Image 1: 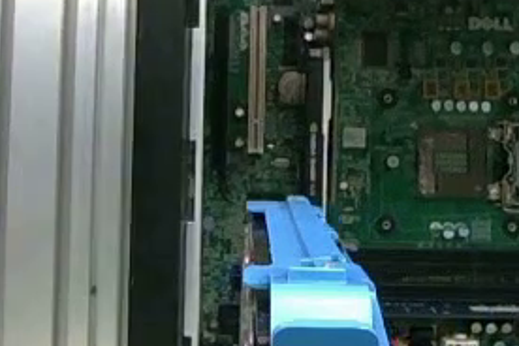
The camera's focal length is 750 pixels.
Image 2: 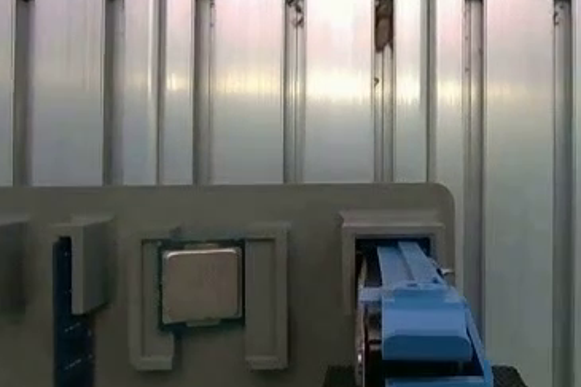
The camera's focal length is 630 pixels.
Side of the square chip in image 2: left.
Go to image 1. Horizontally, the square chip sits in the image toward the right.
